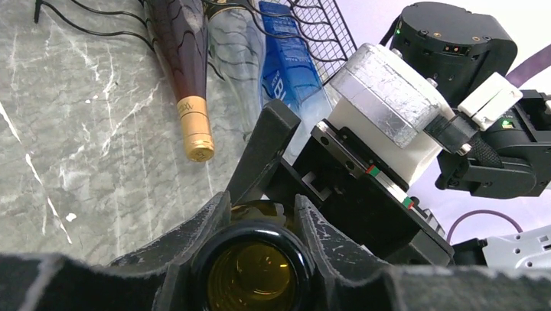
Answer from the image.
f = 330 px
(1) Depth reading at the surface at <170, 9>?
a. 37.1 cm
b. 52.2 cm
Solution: a
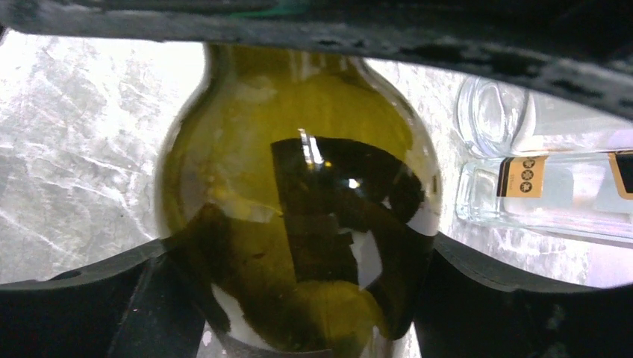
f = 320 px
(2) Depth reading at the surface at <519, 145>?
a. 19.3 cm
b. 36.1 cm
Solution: b
